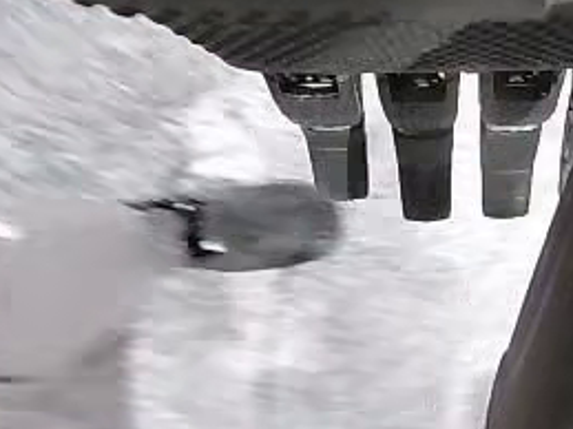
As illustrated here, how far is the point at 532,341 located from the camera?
62mm

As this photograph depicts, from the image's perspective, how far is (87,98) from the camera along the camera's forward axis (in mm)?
582

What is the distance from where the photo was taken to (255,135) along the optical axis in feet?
1.903

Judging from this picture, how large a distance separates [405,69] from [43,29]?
1.756 ft

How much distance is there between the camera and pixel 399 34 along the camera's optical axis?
3.30 inches

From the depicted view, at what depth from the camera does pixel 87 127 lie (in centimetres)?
58.3

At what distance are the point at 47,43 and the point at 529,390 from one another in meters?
0.576

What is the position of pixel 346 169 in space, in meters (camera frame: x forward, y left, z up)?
(0.173, -0.015, 0.011)

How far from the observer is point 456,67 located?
3.74 inches

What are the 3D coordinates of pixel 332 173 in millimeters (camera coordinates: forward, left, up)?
(176, -12, 10)

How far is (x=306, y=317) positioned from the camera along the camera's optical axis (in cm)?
57.5

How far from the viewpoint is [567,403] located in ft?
0.183

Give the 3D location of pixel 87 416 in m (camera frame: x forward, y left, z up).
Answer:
(0.582, 0.153, -0.163)

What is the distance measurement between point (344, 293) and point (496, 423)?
507 millimetres

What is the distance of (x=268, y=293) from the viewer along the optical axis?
1.896ft

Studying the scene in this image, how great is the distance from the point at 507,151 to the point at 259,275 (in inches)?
16.69

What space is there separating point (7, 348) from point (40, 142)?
1.030ft
